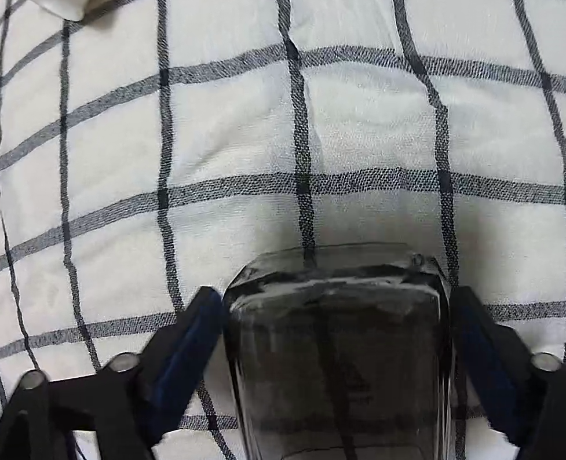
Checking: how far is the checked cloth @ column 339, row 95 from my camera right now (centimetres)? 12.5 centimetres or so.
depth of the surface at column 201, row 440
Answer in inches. Somewhere near 6.1 inches.
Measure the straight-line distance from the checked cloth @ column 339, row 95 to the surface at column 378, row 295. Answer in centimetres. Estimated: 7.5 centimetres.
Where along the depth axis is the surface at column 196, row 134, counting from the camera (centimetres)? 13.7 centimetres, roughly.
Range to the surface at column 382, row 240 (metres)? The depth is 0.129 metres.
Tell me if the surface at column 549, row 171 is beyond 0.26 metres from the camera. nope
